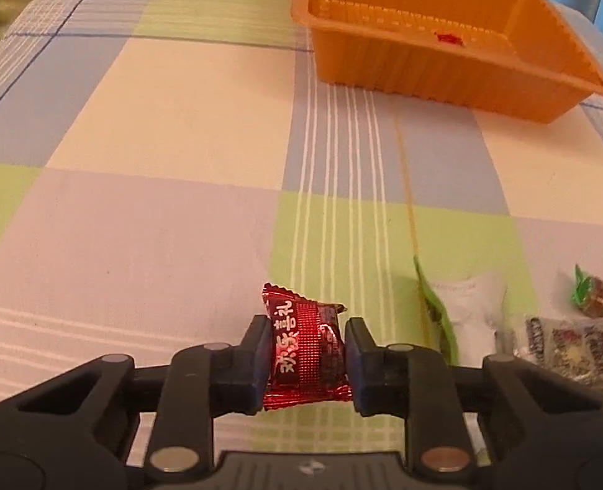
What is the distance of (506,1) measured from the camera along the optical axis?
42.9 centimetres

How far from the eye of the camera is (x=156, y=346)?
19.6 cm

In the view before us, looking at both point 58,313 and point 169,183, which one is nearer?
point 58,313

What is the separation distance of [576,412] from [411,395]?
0.03 metres

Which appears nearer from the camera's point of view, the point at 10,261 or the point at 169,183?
the point at 10,261

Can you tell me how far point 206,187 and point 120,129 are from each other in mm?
80

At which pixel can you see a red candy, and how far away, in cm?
(305, 349), 14.4 cm

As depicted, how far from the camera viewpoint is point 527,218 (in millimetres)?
283

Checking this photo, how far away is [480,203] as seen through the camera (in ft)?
0.94

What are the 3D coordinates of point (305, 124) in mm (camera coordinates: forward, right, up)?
(311, 2, 82)

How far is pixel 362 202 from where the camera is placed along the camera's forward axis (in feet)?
0.89

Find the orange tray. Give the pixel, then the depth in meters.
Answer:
(448, 70), 0.316 meters

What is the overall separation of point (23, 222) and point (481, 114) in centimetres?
34.4

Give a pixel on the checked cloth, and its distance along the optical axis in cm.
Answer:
(174, 207), 24.8 cm

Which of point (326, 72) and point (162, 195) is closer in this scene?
point (162, 195)

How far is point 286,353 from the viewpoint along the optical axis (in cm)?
14.3

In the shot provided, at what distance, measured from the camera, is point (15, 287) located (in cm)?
20.0

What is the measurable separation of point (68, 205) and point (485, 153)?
0.28 meters

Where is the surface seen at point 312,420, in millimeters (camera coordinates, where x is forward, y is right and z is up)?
(184, 4, -73)

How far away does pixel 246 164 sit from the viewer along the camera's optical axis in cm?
27.7
